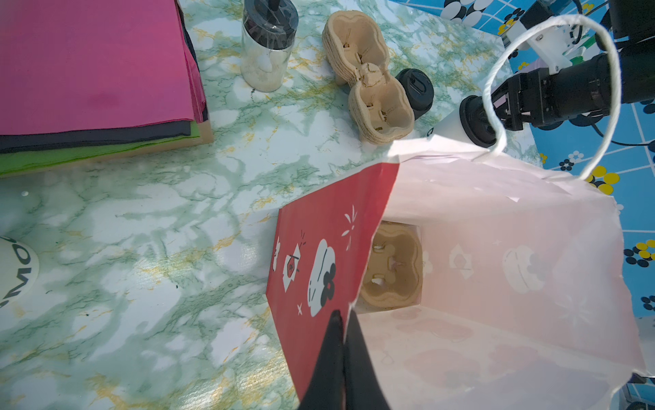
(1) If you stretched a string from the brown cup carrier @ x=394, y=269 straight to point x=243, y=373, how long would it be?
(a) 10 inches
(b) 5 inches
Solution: (a)
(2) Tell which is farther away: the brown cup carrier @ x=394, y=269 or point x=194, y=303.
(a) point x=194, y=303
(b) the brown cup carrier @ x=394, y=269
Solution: (b)
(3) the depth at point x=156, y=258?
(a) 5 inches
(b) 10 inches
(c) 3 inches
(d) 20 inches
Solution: (b)
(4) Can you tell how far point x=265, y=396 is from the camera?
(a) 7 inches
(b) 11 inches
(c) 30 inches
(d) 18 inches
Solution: (b)
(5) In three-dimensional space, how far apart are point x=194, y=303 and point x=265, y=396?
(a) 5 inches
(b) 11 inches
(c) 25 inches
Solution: (a)
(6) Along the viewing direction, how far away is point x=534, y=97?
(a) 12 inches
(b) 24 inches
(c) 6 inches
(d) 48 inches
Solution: (a)
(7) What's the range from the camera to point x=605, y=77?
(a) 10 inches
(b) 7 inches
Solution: (a)
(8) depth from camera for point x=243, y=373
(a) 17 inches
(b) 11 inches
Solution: (b)
